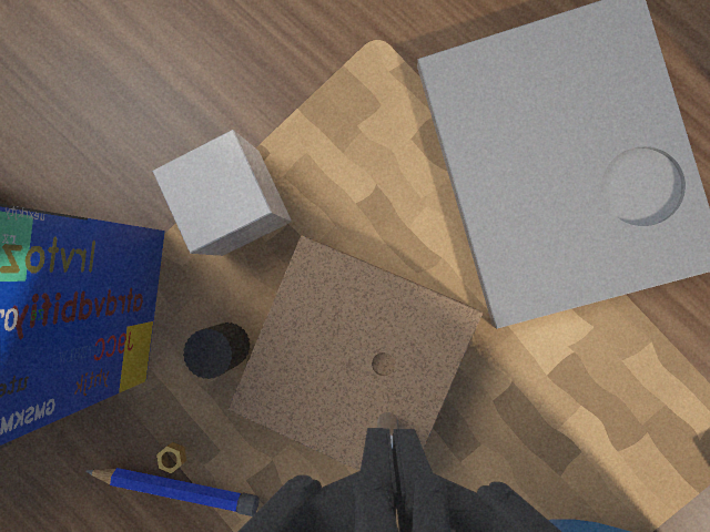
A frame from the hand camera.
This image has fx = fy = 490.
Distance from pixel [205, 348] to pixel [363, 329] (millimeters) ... 78 mm
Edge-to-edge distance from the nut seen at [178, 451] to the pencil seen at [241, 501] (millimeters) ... 4 mm
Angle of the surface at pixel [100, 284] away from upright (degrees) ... 0°
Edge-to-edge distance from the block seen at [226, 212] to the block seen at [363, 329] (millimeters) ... 15 mm
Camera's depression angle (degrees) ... 85°
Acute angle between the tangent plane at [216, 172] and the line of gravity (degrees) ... 90°
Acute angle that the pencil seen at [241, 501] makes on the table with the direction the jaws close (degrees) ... 7°
